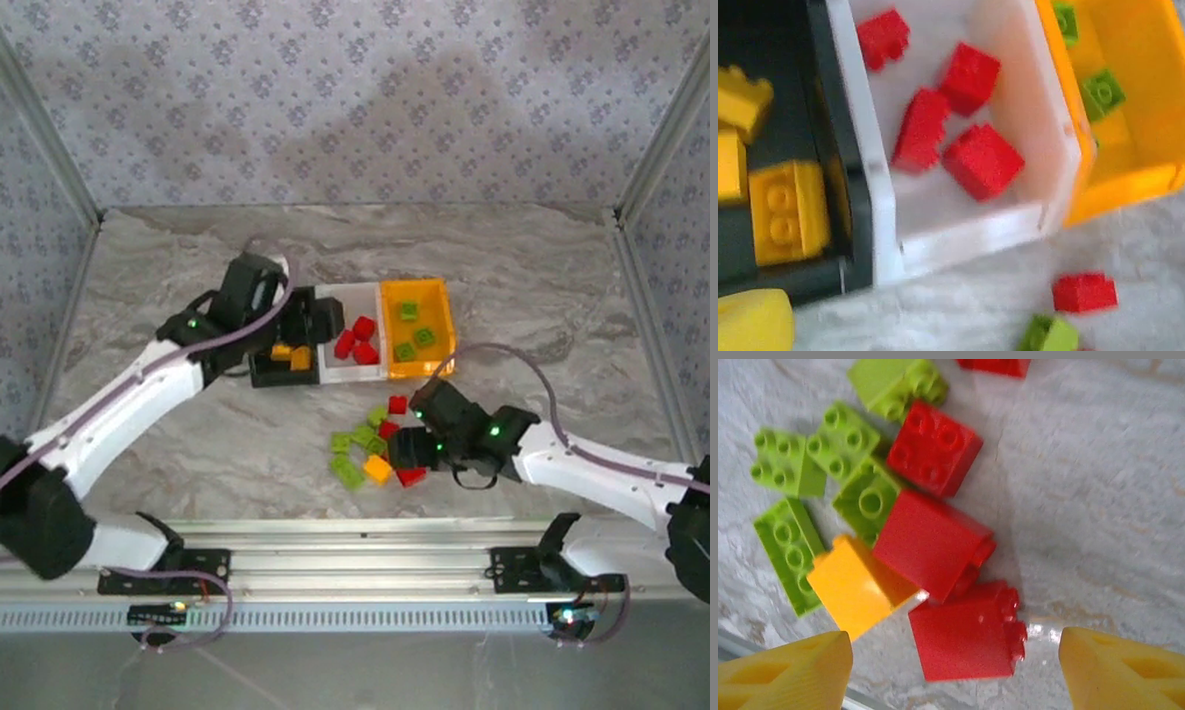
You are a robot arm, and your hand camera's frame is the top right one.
lateral offset of the orange bin at pixel 1158,85 from the gripper fingers in cm?
Answer: Right by 10.8 centimeters.
What is the depth value of the stray red brick at pixel 1084,292 in cm?
Answer: About 29.7 centimeters.
Can you tell me the distance from the gripper's fingers to the white bin at pixel 972,231 in cm?
Answer: About 17.3 centimeters.
need to line the fingers up with the stray red brick at pixel 1084,292, which way, left or right?
Answer: Right.
How far left or right of the fingertips is the black bin at pixel 840,99 in cm?
Answer: Left by 8.4 centimeters.
